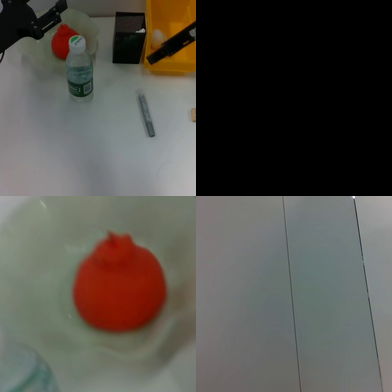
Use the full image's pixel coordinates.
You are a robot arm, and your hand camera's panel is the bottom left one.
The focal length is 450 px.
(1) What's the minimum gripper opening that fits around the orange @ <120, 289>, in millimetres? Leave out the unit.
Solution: 79
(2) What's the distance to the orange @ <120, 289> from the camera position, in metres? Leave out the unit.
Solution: 0.369
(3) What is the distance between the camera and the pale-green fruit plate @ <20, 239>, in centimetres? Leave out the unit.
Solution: 45.5
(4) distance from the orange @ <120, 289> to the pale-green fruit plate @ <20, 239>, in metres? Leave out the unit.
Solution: 0.142
